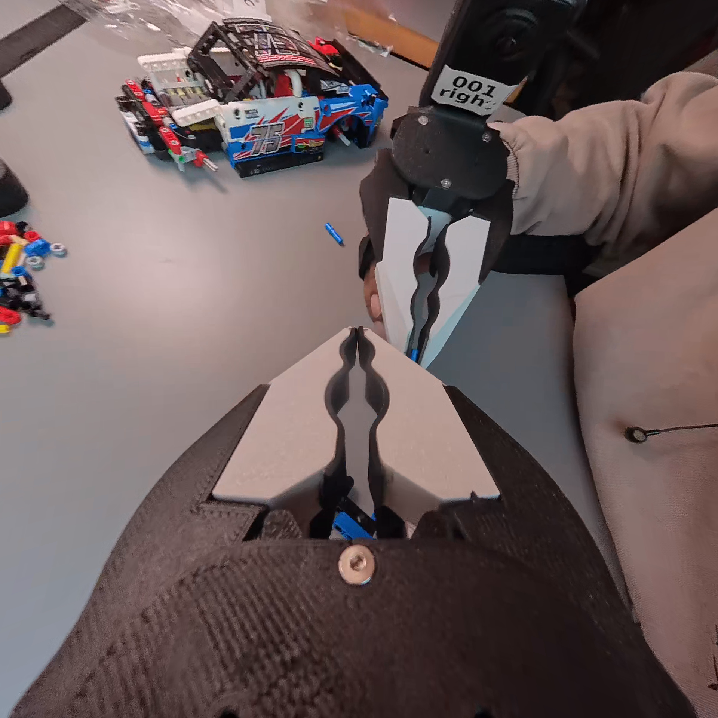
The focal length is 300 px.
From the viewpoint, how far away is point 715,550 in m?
0.177

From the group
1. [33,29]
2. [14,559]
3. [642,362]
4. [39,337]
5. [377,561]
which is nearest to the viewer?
[377,561]

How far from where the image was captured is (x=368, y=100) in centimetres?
32.5

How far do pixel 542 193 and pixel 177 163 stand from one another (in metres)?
0.330

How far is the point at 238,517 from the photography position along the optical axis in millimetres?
61

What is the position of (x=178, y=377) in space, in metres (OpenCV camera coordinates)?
(-0.120, 0.012, 0.201)

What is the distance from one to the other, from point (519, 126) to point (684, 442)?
278mm

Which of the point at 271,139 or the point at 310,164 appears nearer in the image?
the point at 271,139

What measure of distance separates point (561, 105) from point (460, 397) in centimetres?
133.9

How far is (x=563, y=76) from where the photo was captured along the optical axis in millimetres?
745

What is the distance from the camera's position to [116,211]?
0.787 feet

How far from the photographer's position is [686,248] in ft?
0.788

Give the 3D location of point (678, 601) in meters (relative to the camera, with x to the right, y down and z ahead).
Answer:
(0.195, 0.148, 0.184)

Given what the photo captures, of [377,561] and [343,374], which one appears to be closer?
[377,561]

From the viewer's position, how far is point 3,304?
0.188 meters

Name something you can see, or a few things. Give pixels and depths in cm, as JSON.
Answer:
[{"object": "part-built lego car", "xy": [256, 101], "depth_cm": 26.5}, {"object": "loose blue pin", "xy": [334, 234], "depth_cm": 28.5}]

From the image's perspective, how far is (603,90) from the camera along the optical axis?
85.0 centimetres

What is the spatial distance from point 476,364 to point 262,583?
255 mm
